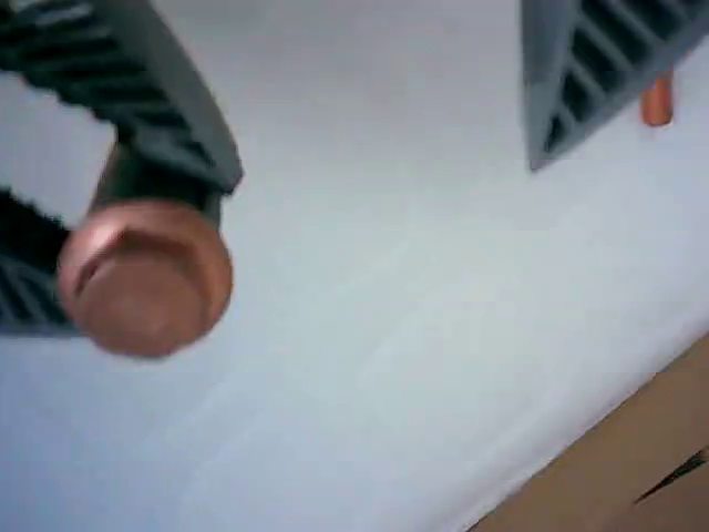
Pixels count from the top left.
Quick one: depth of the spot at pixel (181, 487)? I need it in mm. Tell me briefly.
Seen from the camera, the spot at pixel (181, 487) lies at a depth of 270 mm.
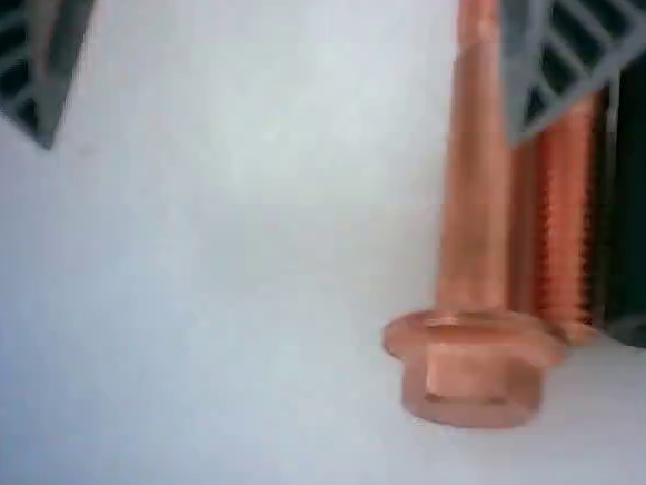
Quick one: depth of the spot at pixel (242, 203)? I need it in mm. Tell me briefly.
Seen from the camera, the spot at pixel (242, 203) lies at a depth of 142 mm.
